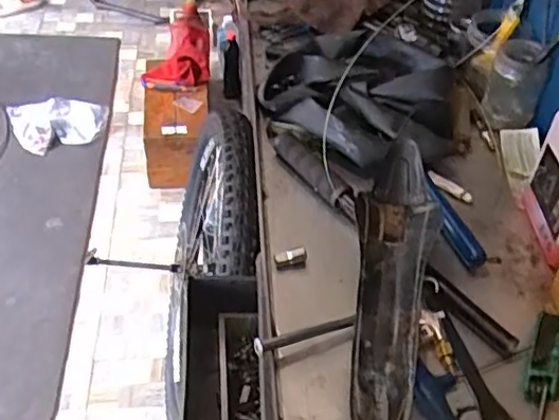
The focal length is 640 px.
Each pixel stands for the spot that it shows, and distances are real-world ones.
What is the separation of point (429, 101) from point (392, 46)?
0.464 feet

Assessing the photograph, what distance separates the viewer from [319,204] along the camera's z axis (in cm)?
81.8

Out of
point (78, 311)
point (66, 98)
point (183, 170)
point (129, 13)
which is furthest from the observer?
point (129, 13)

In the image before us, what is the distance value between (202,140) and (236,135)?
0.276 meters

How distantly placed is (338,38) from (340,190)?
28.6cm

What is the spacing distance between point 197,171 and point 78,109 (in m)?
0.770

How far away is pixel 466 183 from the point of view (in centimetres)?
85.4

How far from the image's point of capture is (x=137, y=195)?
6.459 ft

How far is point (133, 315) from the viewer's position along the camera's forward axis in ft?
5.509

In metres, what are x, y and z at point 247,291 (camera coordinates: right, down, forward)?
(-0.045, 0.115, 0.897)

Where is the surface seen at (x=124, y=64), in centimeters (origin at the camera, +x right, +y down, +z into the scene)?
(-57.1, -53.9, 237.8)

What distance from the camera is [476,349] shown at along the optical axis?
26.50 inches

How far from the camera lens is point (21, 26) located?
2.553 meters

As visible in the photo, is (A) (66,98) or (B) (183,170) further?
(A) (66,98)

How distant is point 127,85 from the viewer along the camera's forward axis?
7.508 ft

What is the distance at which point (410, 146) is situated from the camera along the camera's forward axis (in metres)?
0.773

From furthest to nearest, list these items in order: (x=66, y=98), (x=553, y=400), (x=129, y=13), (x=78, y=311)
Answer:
(x=129, y=13)
(x=66, y=98)
(x=78, y=311)
(x=553, y=400)

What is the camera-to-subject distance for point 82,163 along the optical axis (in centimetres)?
203.6

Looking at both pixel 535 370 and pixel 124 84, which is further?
pixel 124 84

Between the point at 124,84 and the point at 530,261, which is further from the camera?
the point at 124,84

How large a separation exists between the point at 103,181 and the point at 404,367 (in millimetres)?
1540

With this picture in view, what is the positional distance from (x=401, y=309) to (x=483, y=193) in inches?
9.58

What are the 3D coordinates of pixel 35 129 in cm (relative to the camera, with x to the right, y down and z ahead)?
(-77.0, -25.4, 205.0)
